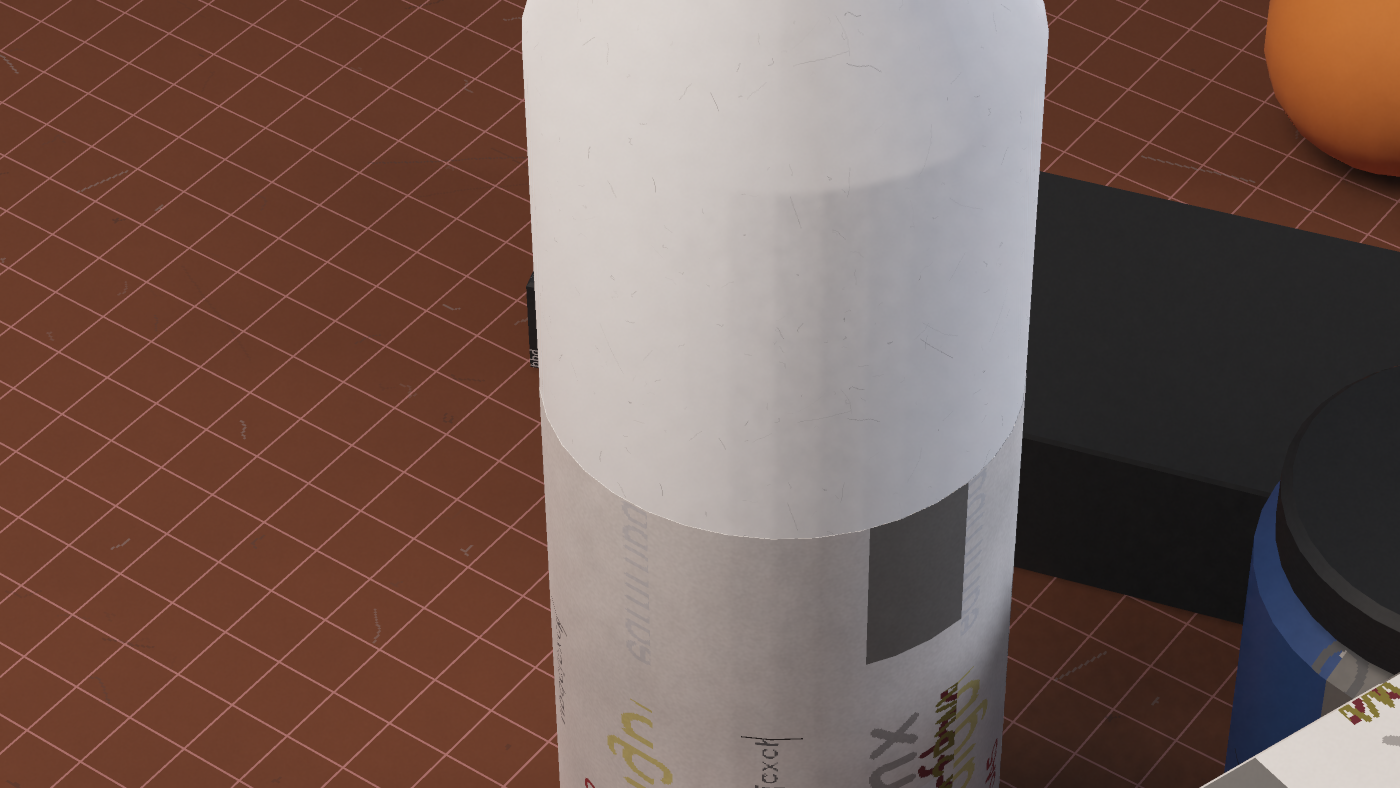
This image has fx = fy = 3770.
1. Camera-to-surface at <1199, 293> range in cm?
Approximately 86.8 cm.
2. Say whether the surface at <907, 561> sits closer to the lens than the surface at <267, 351> does. Reply YES or NO.
YES.
3. Tell me which of the surface at <1326, 564> and the surface at <1351, 721> sits nearer to the lens.
The surface at <1351, 721>.
